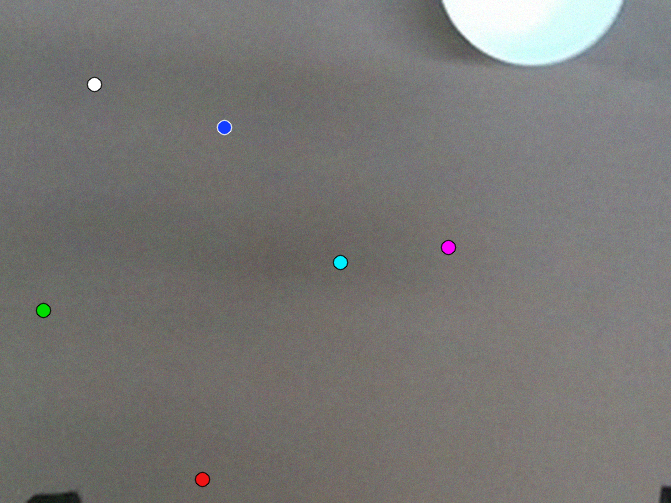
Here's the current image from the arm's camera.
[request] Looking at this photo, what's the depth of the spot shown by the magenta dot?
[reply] 0.495 m
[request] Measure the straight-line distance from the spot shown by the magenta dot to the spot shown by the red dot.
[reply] 0.184 m
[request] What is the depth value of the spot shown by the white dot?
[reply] 0.500 m
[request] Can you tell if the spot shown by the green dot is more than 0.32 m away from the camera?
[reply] yes
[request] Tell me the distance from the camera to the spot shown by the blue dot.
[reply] 0.496 m
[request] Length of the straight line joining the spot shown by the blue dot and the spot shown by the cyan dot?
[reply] 0.090 m
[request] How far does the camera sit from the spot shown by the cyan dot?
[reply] 0.505 m
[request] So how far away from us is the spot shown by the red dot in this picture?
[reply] 0.545 m
